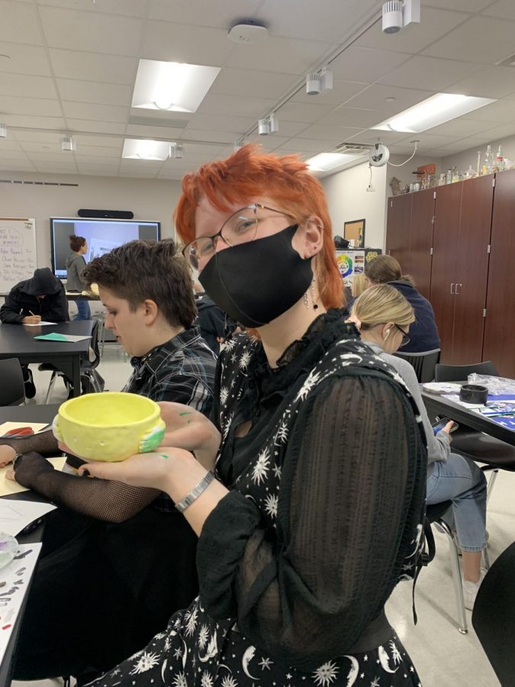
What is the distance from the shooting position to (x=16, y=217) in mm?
8398

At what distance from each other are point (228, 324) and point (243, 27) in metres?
1.99

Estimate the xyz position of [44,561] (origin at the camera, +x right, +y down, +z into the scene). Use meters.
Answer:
(-0.53, 0.54, 1.21)

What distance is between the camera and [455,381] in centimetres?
291

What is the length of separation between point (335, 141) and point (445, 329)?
8.94 ft

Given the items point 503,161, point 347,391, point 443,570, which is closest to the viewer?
point 347,391

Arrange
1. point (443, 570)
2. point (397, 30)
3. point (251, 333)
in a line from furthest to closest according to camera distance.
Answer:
point (397, 30)
point (443, 570)
point (251, 333)

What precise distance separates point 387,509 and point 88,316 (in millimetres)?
7904

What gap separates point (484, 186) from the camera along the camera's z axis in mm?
5176

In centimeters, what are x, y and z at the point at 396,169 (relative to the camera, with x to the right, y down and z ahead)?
(197, -247, 691)

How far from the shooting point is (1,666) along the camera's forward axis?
2.18 feet

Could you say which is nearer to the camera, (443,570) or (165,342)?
(165,342)

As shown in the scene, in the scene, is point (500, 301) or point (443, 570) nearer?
point (443, 570)

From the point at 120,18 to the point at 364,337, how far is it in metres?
2.68

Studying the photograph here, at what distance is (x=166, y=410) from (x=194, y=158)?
677 cm

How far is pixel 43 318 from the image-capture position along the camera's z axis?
15.4ft

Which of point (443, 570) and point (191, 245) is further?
point (443, 570)

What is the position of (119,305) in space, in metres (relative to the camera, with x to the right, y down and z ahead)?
(-0.42, -0.12, 1.50)

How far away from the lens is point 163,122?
17.6 ft

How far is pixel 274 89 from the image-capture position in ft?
14.4

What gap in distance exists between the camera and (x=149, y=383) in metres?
1.41

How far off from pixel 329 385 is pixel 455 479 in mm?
1421

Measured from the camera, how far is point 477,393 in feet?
7.39
